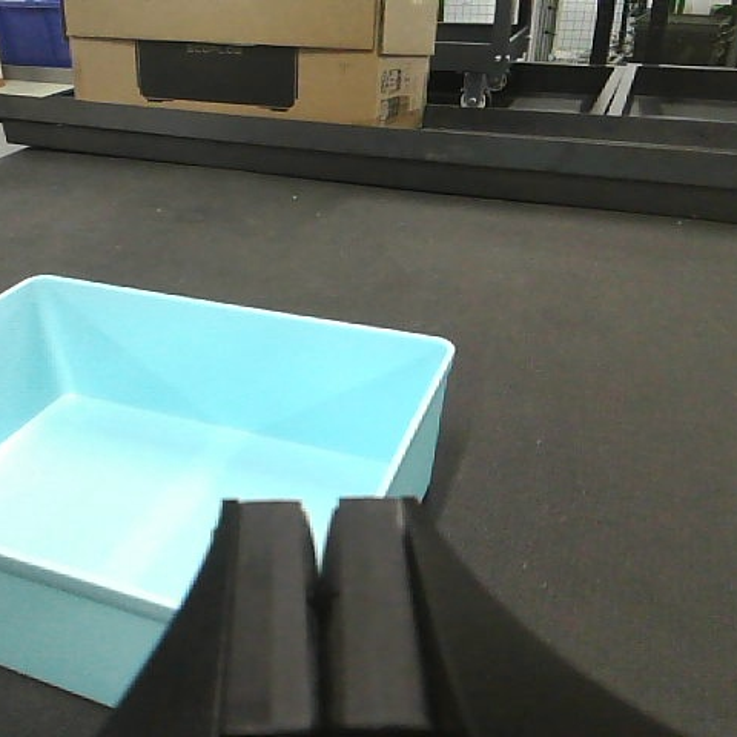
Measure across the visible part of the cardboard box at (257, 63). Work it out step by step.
Real span ~ 52.3 cm
Edge pixels: (74, 63), (429, 63)
Apparent span = 429 - 74 = 355 px
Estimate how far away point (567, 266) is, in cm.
79.0
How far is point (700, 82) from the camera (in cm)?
164.3
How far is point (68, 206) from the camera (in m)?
0.989
